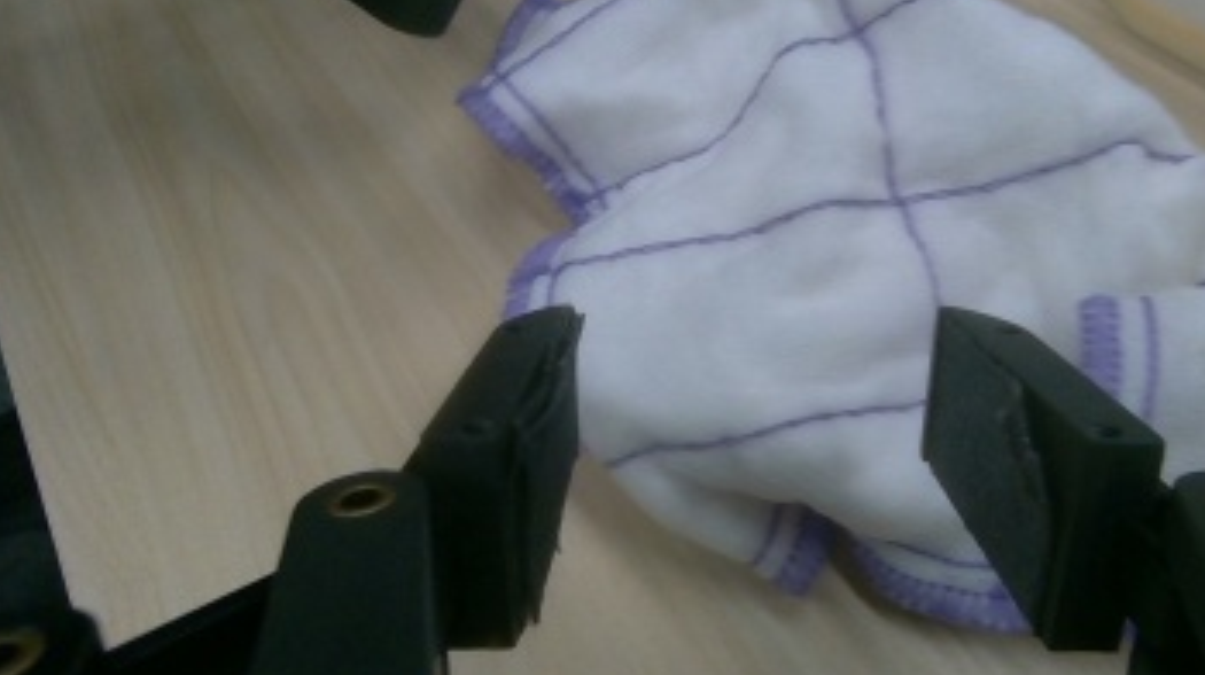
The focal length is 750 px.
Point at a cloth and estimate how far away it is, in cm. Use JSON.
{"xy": [834, 149], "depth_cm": 15.8}
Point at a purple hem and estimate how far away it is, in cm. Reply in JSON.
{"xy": [976, 611], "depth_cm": 13.8}
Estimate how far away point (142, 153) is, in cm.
22.3
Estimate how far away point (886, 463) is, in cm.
12.4
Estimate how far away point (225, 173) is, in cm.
21.6
